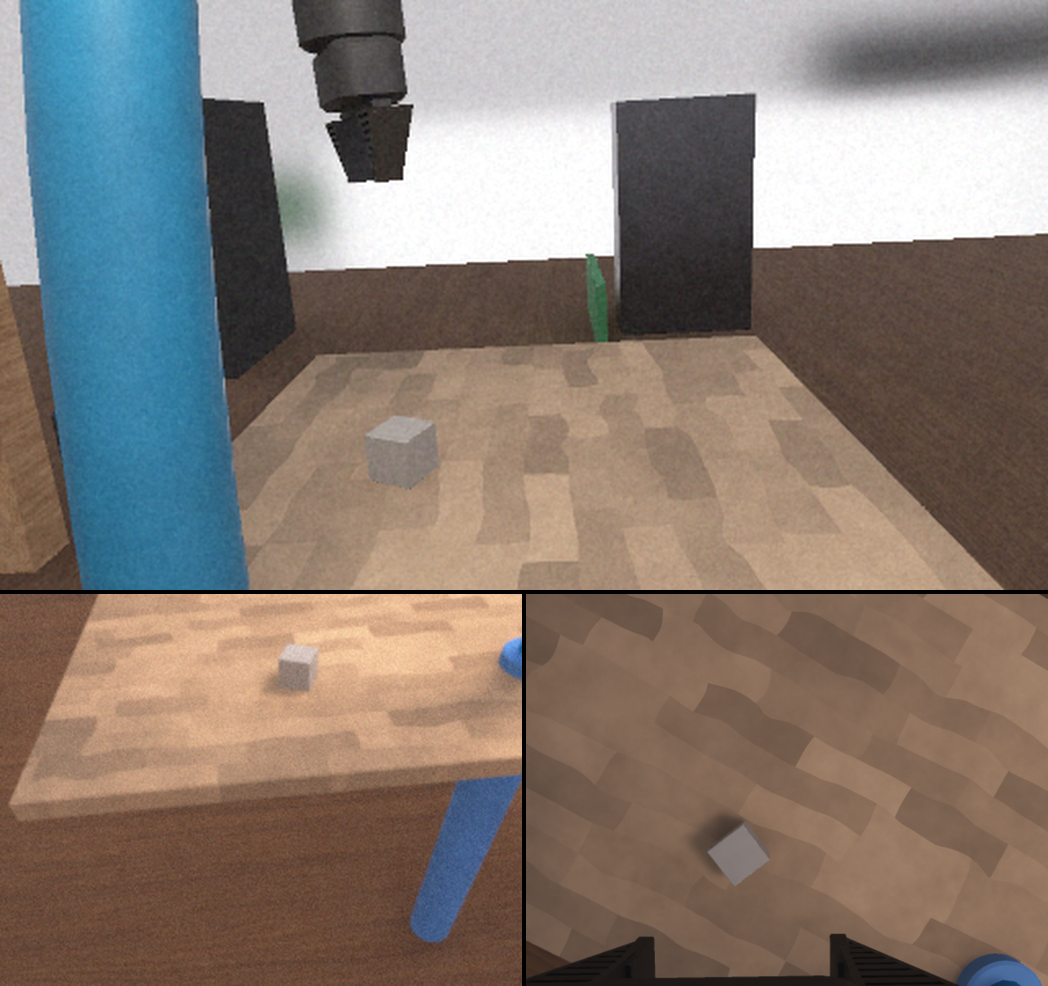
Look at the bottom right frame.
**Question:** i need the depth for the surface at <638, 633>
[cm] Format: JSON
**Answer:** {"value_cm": 38.8}

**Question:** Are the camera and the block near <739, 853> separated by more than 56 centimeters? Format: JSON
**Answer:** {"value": false}

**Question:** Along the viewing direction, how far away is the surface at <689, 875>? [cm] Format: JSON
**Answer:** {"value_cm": 39.5}

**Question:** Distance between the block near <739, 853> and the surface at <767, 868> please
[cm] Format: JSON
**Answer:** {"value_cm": 5.5}

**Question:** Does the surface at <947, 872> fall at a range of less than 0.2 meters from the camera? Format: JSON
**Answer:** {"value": false}

